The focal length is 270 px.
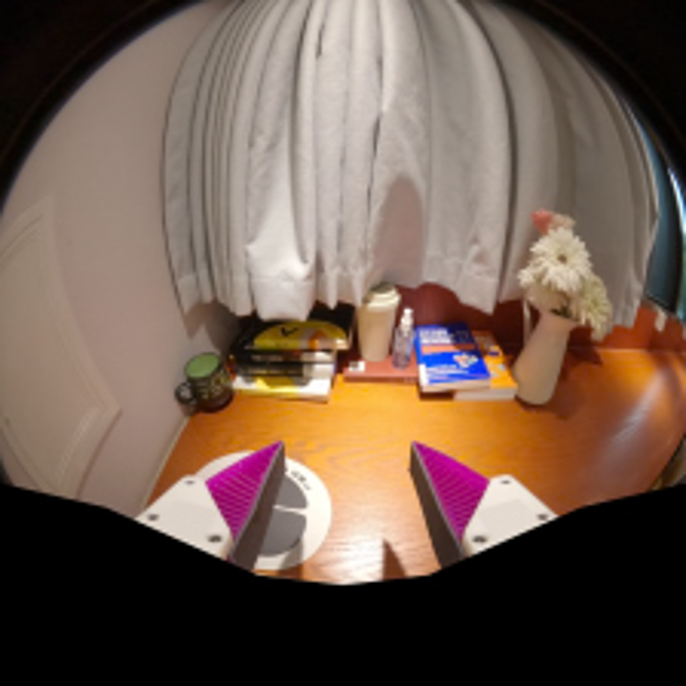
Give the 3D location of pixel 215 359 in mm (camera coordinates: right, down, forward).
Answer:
(-257, 36, 497)

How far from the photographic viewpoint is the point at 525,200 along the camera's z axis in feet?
1.191

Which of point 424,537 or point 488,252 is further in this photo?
point 488,252

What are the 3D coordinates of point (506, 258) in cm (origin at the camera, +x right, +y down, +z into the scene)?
(32.6, -16.7, 44.4)

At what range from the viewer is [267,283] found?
0.401m

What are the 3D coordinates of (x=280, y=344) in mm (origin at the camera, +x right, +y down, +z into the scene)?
(-135, 5, 561)

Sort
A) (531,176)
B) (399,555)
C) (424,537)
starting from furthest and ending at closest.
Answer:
(531,176) > (424,537) > (399,555)

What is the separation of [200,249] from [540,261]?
1.986ft

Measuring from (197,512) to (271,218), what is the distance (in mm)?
402

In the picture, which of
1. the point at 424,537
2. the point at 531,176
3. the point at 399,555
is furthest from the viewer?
the point at 531,176

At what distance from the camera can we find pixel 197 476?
0.379m

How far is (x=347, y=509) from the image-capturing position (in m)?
0.344

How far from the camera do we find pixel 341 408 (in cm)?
51.6

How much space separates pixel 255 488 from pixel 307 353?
450 millimetres

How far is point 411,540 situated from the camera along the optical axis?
29.3 cm

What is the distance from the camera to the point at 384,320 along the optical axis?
0.526 metres

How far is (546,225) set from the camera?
0.319 meters

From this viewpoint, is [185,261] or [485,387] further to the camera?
[485,387]

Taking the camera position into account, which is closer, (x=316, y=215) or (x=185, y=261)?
(x=316, y=215)

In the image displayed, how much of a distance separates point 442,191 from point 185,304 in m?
0.568

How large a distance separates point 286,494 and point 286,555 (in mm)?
107

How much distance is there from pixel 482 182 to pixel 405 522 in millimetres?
549

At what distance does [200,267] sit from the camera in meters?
0.467
